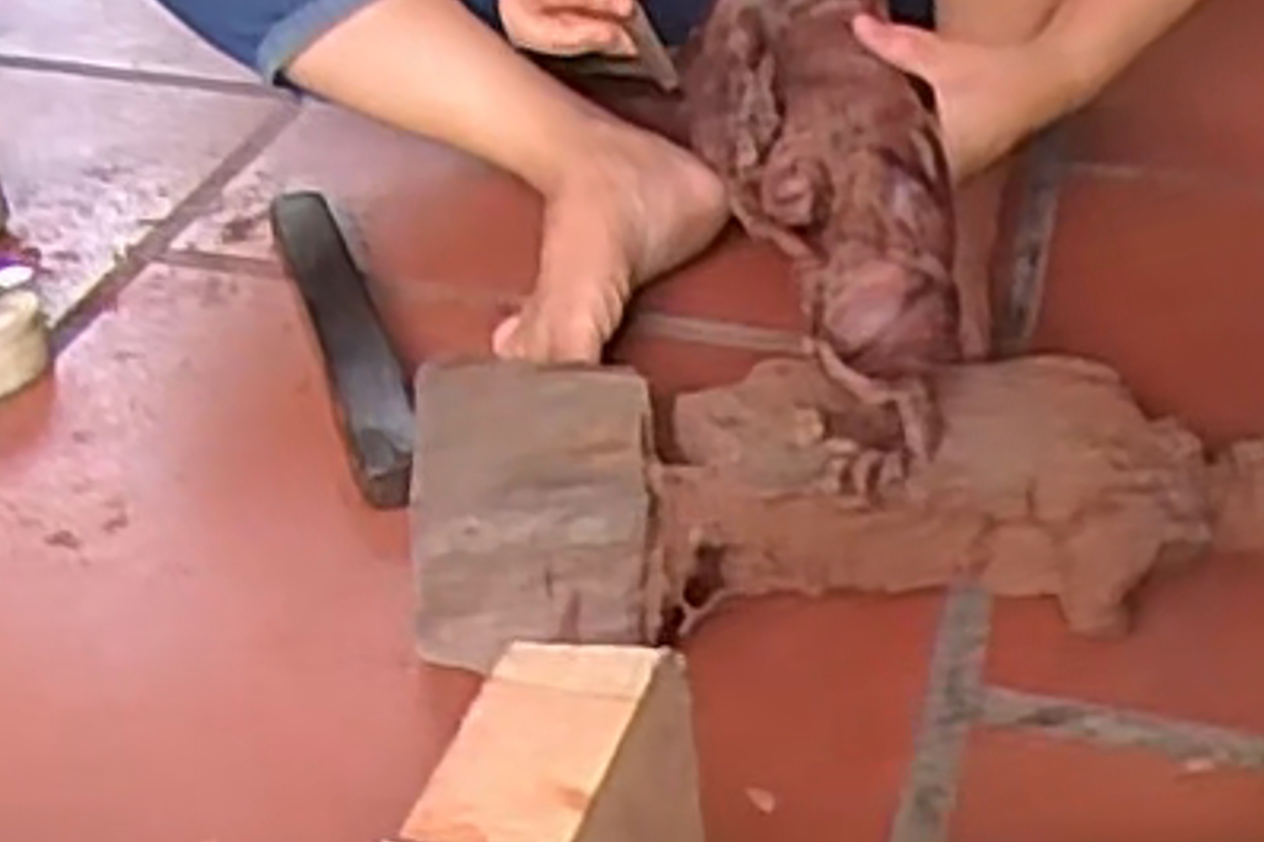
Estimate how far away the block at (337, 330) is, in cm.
99.2
